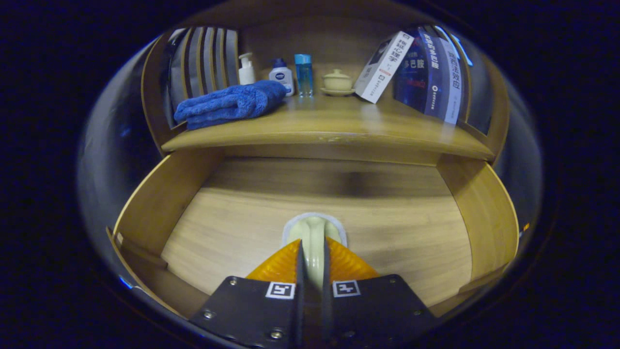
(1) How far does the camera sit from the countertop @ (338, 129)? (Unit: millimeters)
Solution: I'd estimate 152 mm.
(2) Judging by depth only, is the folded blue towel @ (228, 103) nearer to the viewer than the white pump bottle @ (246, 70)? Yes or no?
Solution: Yes.
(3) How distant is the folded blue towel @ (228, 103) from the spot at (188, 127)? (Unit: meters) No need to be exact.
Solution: 0.11 m
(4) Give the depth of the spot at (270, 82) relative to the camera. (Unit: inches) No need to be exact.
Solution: 9 in from the camera.
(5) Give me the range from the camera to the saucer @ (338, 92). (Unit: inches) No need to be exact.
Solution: 12 in.
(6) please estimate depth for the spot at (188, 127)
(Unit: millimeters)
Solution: Around 199 mm.
